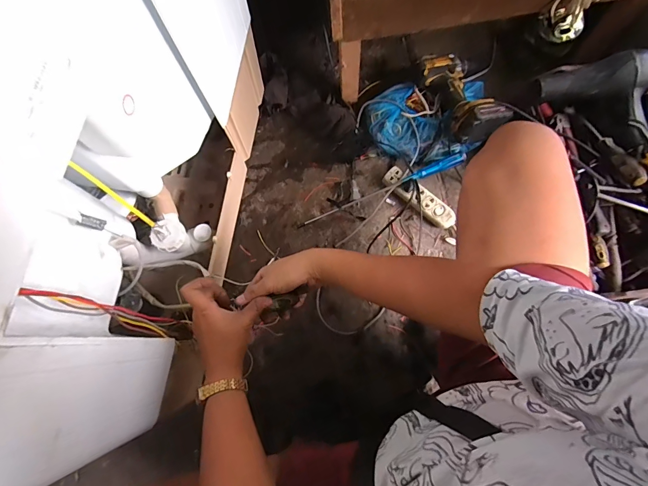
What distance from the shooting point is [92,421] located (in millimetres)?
343

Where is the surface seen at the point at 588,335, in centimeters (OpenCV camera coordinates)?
(18.4, 6.4, 25.2)

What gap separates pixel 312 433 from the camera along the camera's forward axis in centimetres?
62.9

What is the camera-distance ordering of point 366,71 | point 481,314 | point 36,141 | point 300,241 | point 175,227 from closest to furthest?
1. point 36,141
2. point 481,314
3. point 175,227
4. point 300,241
5. point 366,71

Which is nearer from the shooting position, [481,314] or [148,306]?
[481,314]

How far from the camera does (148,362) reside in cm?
43.5

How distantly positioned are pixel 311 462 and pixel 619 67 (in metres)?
0.838

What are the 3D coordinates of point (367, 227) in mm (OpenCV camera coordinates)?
(96, -35, 807)

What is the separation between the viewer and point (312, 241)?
31.75 inches

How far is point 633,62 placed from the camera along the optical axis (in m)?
0.636

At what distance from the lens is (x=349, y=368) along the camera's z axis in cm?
70.7

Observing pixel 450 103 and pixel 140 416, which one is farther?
pixel 450 103

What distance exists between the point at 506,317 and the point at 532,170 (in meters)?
0.272

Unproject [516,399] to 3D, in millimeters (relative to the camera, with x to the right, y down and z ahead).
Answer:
(180, 146, 339)

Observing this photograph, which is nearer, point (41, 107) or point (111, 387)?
point (41, 107)

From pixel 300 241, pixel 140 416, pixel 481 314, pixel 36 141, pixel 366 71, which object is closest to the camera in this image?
pixel 36 141

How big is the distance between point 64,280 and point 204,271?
24.8 centimetres

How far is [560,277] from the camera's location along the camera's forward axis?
1.457 feet

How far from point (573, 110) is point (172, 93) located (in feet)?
2.613

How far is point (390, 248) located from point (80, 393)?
1.996 feet

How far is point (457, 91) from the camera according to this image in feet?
2.556

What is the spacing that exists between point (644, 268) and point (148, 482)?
1008mm

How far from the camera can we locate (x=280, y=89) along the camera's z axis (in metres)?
0.858
